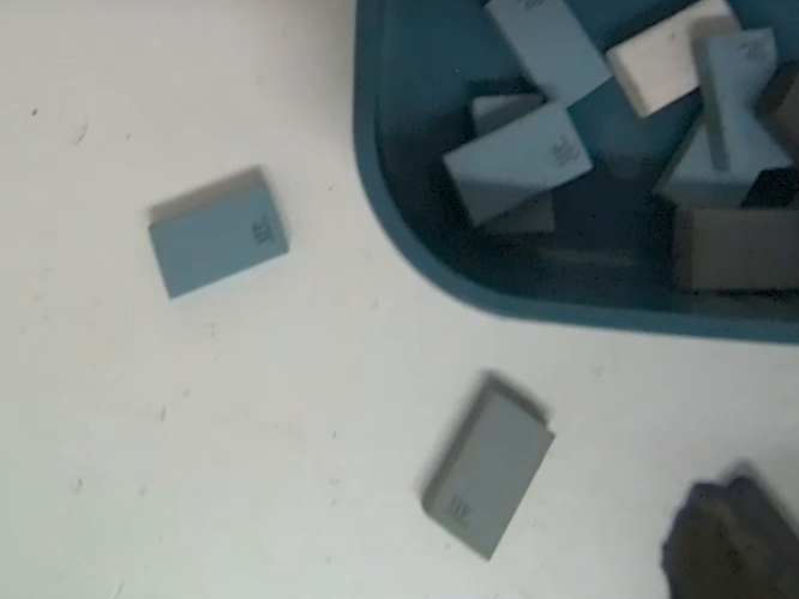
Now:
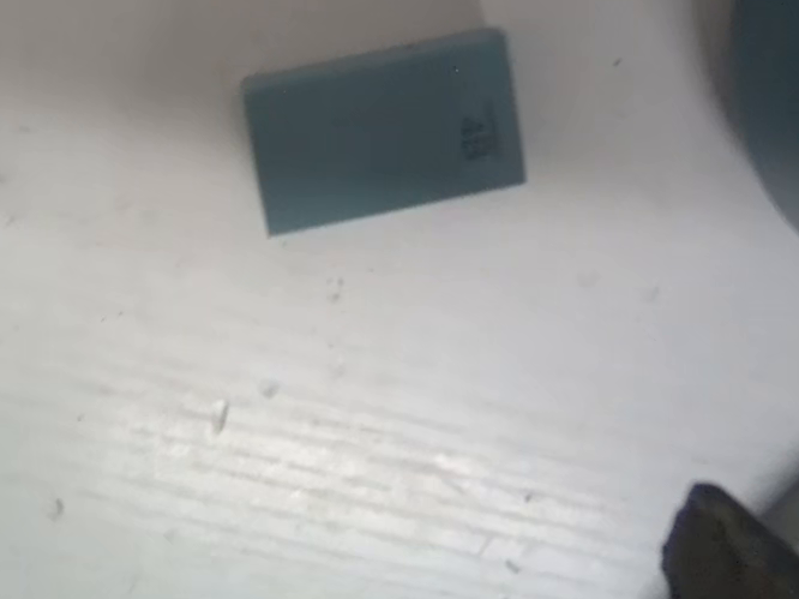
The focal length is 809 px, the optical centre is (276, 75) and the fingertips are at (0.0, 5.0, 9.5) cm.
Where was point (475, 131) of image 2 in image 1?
[259, 229]
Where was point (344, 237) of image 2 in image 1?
[208, 296]
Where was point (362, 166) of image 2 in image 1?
[210, 257]
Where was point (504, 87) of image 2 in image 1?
[270, 205]
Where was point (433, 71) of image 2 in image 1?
[232, 201]
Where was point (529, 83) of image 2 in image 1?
[286, 203]
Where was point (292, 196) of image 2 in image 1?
[179, 279]
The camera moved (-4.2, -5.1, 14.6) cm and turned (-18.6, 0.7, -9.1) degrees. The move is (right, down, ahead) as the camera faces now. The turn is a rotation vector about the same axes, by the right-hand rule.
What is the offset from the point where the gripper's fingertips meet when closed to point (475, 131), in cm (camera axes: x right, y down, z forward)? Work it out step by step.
Match in image 1: (259, 229)
Lens distortion: small
With the camera's turn undone = (259, 229) rotated by (18.6, -0.7, 9.1) degrees = (246, -40)
Parallax in x = 246 − 475 = -229 px
Pixels from centre = 246 − 276 = -30 px
Depth = (focal length × move right − pixels from centre × move ahead) ÷ parallax = (809 × (-4.2) − (-30) × 14.6) ÷ (-229) = (-3397.8 − (-438)) ÷ (-229) = -2959.8 ÷ (-229) = 12.9 cm
Right of the camera = (x − centre x) × depth ÷ focal length = (475 − 276) × 12.9 ÷ 809 = 3.2 cm
Down from the camera = (y − centre y) × depth ÷ focal length = (131 − 75) × 12.9 ÷ 809 = 0.9 cm
Offset = (right, down, depth) − fingertips = (3.2, 0.9, 12.9) − (0.0, 5.0, 9.5) = (3.2, -4.1, 3.4) cm
Between the fingers? no
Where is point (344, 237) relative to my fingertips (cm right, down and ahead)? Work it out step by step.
Match in image 1: (208, 296)
Lens distortion: small
With the camera's turn undone = (208, 296) rotated by (18.6, -0.7, 9.1) degrees = (188, 15)
Parallax in y = 15 − 237 = -222 px
Pixels from centre = 15 − 75 = -60 px
Depth = (focal length × move down − pixels from centre × move ahead) ÷ parallax = (809 × (-5.1) − (-60) × 14.6) ÷ (-222) = (-4125.9 − (-876)) ÷ (-222) = -3249.9 ÷ (-222) = 14.6 cm
Right of the camera ≈ 1.2 cm
Down from the camera ≈ 2.7 cm
Offset = (right, down, depth) − fingertips = (1.2, 2.7, 14.6) − (0.0, 5.0, 9.5) = (1.2, -2.3, 5.1) cm
Between the fingers? no
